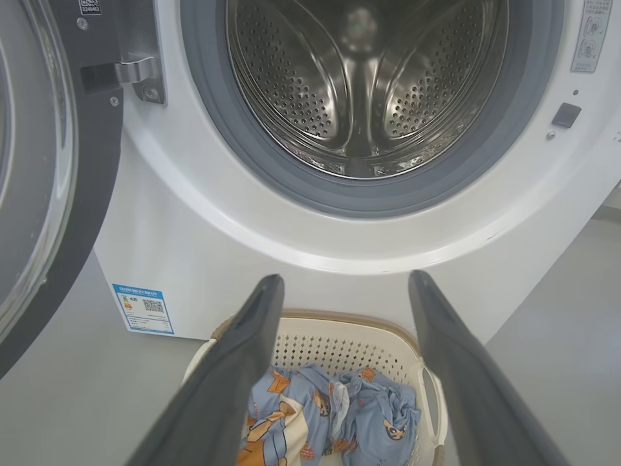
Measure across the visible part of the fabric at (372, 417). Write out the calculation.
Real size ≈ 9.0 cm
Opposite edges: (346, 415), (416, 422)
Apparent size = √((416 - 346)² + (422 - 415)²) = 70 px
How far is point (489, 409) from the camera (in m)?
0.064
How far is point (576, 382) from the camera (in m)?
0.609
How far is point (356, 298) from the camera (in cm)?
44.4
